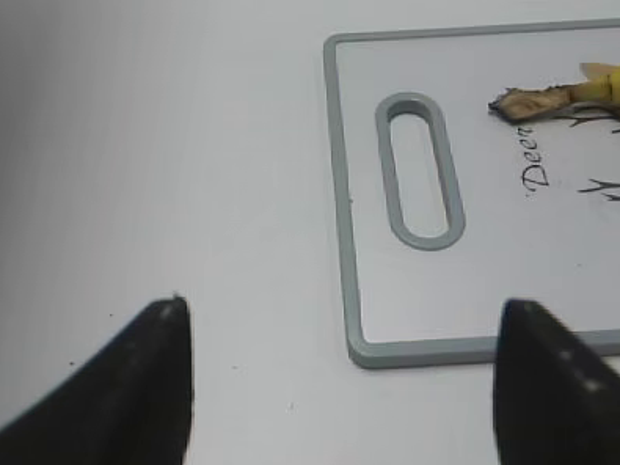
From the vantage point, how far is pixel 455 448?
1.141 ft

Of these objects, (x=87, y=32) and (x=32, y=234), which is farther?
(x=87, y=32)

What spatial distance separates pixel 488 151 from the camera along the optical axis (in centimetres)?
43.4

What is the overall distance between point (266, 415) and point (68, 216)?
0.522 ft

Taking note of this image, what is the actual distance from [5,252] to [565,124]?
31.9 centimetres

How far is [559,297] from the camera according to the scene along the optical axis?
380 mm

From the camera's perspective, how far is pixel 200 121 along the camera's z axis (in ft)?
1.511

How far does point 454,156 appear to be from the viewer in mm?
433

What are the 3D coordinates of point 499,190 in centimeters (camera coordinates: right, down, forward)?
(10.4, -2.3, 41.8)

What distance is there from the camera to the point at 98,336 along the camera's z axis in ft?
1.264

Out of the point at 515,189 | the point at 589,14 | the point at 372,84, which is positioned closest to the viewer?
the point at 515,189

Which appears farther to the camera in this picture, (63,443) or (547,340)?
(547,340)

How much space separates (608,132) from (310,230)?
0.596 feet

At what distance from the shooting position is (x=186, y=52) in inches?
19.51

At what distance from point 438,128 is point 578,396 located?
36.8 centimetres

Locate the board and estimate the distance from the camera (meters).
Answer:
(361, 272), 0.393 meters

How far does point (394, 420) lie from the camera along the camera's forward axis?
0.356 m

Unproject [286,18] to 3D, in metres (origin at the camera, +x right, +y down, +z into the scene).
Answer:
(-0.016, -0.145, 0.510)
